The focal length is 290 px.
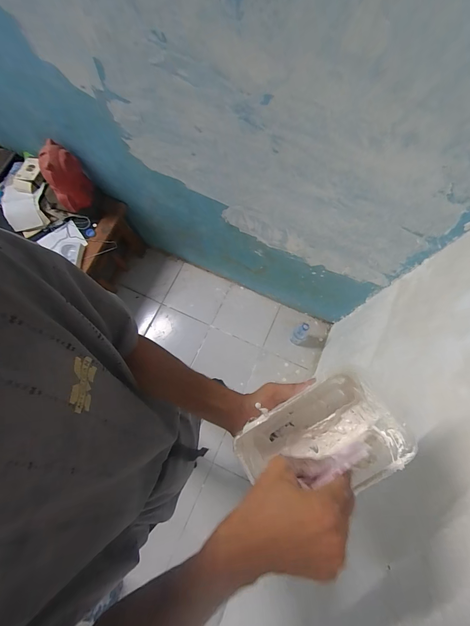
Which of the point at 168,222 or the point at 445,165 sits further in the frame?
the point at 168,222

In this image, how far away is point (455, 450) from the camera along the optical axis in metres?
0.409

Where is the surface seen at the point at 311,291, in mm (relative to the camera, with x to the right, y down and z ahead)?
(323, -93, 1216)

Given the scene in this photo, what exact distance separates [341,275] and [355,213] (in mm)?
321

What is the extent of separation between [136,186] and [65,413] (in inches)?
37.22

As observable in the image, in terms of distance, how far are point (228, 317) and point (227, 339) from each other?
11.9 cm

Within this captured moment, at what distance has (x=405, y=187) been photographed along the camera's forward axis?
1.966 feet

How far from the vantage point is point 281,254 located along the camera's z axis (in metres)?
1.055

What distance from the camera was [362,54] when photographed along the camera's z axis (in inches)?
16.94

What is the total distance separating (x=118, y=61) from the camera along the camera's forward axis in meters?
0.599

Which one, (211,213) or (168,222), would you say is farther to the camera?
(168,222)

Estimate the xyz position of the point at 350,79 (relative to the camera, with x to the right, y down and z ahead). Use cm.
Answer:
(18.4, -37.2, 46.0)

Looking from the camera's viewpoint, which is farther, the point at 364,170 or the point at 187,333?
the point at 187,333

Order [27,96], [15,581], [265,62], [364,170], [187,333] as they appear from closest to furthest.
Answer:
1. [15,581]
2. [265,62]
3. [364,170]
4. [27,96]
5. [187,333]

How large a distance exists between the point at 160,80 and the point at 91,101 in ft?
0.834

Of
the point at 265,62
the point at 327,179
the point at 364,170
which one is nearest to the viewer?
the point at 265,62

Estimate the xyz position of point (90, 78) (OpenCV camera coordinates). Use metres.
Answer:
(-0.330, -0.537, 0.660)

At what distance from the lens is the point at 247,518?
243 mm

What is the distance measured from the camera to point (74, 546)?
0.280 metres

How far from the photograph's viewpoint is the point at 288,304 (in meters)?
1.479

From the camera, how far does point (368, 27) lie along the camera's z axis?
403mm

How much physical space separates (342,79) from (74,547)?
71.2 centimetres

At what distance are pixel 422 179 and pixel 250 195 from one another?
0.433 metres
